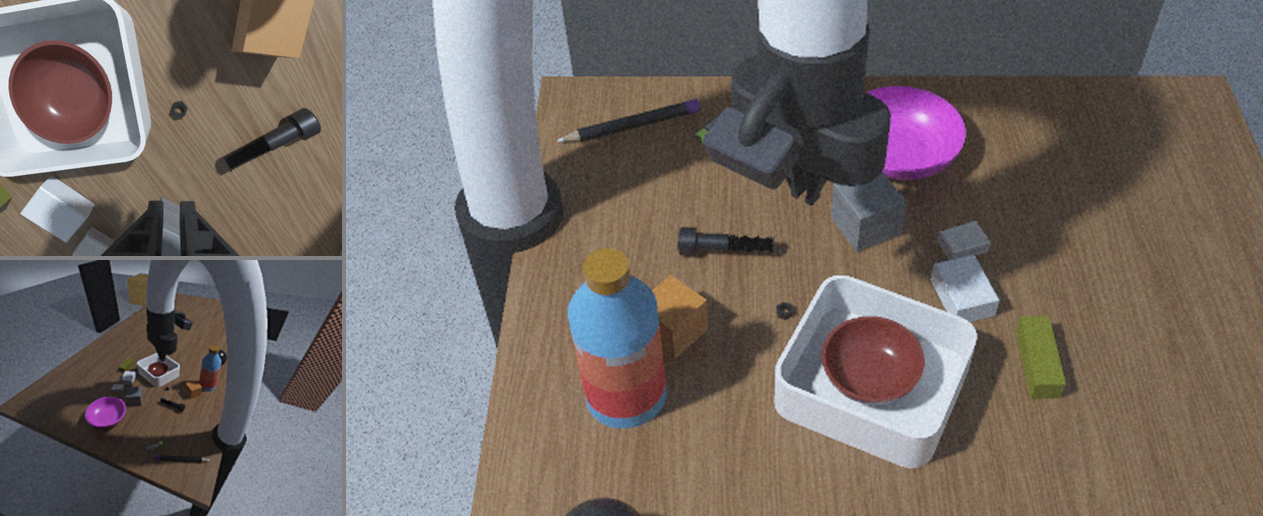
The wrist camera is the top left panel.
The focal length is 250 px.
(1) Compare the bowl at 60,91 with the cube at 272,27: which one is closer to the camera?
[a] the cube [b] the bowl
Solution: [a] the cube
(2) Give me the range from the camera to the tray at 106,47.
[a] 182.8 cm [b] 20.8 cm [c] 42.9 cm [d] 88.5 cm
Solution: [b] 20.8 cm
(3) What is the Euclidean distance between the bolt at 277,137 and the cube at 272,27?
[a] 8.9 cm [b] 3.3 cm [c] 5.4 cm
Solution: [a] 8.9 cm
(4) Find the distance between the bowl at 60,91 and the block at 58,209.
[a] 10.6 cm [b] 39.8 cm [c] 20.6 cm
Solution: [a] 10.6 cm
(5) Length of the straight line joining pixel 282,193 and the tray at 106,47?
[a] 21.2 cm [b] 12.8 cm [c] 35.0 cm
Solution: [a] 21.2 cm
